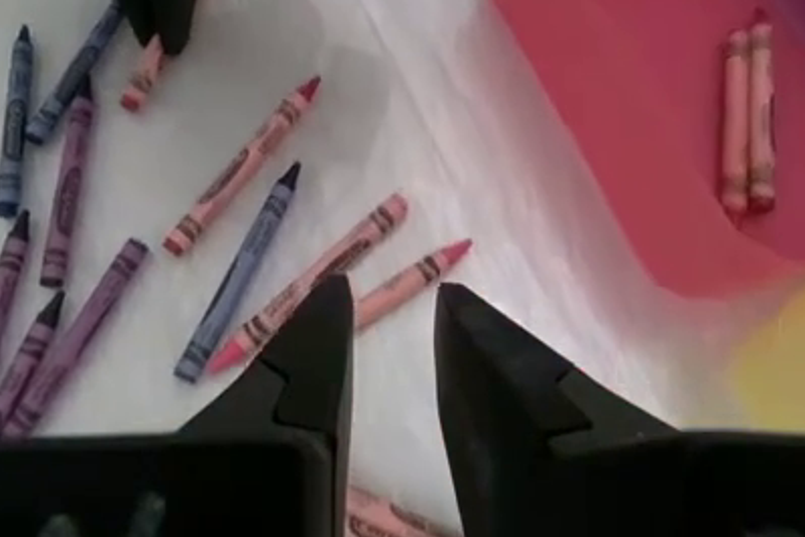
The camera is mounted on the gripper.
Q: The gripper should point straight at the purple crayon at 73,342. How far must it move in each in-plane direction? (Unit: inches)
A: 4.1 inches left / 2.9 inches down
Q: whats the distance to the pink crayon at 275,128 from the gripper fingers
(Unit: inches)
A: roughly 6.6 inches
Q: Compared with the jaws, is the blue crayon at 249,259 on the left or the right?
A: left
Q: Tell me how much farther the gripper must advance to line up with the blue crayon at 249,259. (Unit: inches)
A: roughly 5.0 inches
Q: Would a 9 inches advance of the TCP along its approach vector fall short of the purple crayon at 73,342? Reply YES or NO.
A: NO
